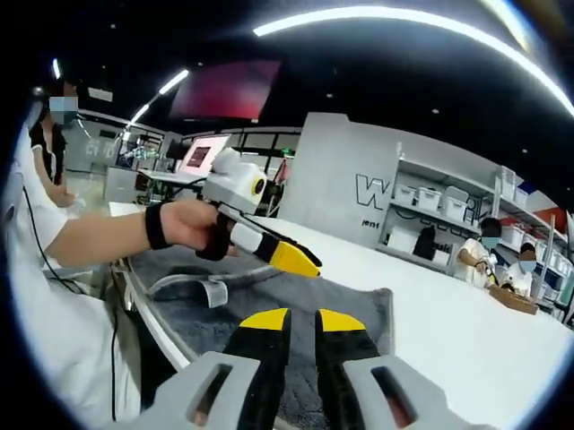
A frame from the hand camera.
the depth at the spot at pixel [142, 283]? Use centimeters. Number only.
17.9
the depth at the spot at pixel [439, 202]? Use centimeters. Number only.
179.3
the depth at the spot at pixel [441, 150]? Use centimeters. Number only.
214.5
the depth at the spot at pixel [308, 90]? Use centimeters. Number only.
247.8
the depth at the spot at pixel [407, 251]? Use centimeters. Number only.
206.3
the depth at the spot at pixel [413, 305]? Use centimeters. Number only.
35.7
